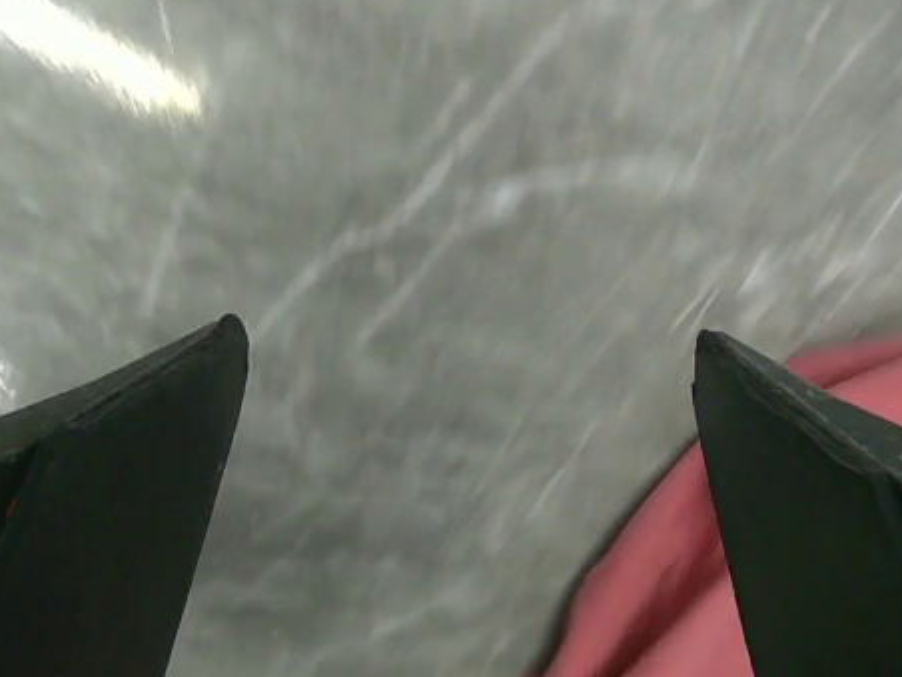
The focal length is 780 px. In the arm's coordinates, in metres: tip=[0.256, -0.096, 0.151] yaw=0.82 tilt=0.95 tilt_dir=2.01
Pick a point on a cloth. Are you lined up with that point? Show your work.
Cloth: pixel (635, 636)
Going straight down, the gripper lands at: (297, 289)
Error right in the picture ~ 0.133 m
Error up in the picture ~ -0.144 m
Picture right, in the arm's axes = (cos(yaw), sin(yaw)) = (cos(0.82), sin(0.82)) = (0.682, 0.731)
Picture up, in the arm's axes = (-sin(yaw), cos(yaw)) = (-0.731, 0.682)
Move = error right * picture right + error up * picture up = 0.133 * (0.682, 0.731) + (-0.144) * (-0.731, 0.682) = (0.196, -0.001) m
New position = tip + move = (0.256, -0.096) + (0.196, -0.001) = (0.452, -0.097) m
Length of the move = sqrt(0.196**2 + (-0.001)**2) = 0.196 m
Lined up (within 0.02 m)? 0.196 >= 0.02, so no
